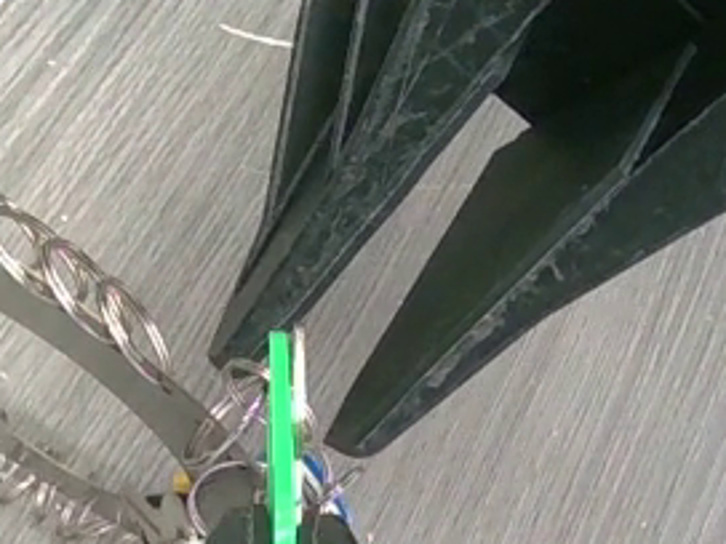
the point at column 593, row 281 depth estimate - 16.8 centimeters
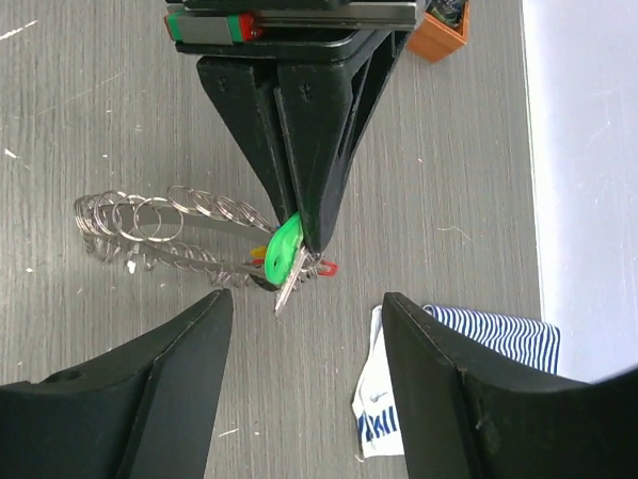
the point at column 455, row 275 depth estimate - 48.4 centimeters
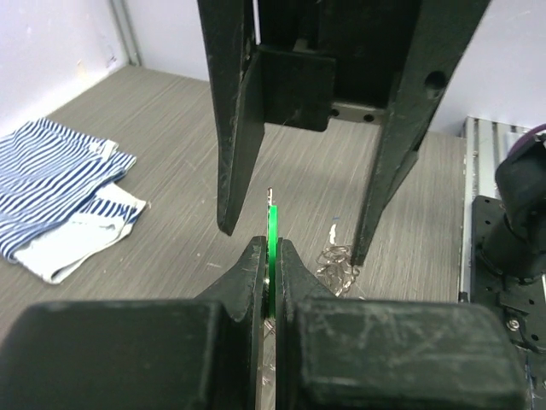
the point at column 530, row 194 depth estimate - 28.8 centimeters
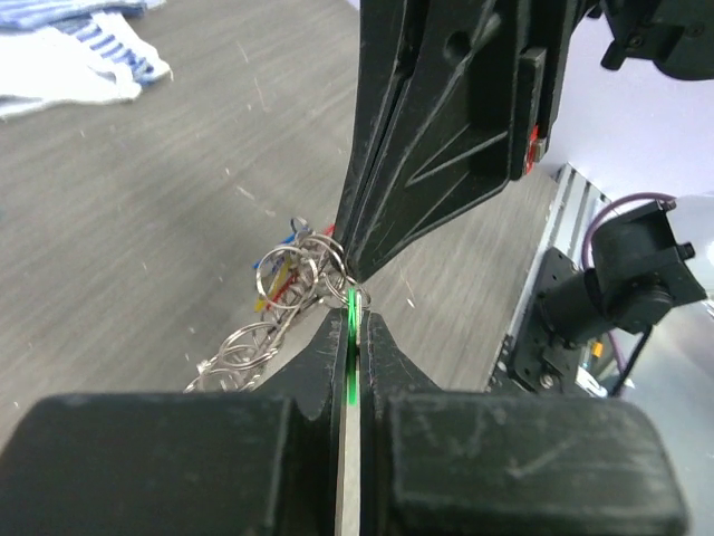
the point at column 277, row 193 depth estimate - 38.2 centimeters
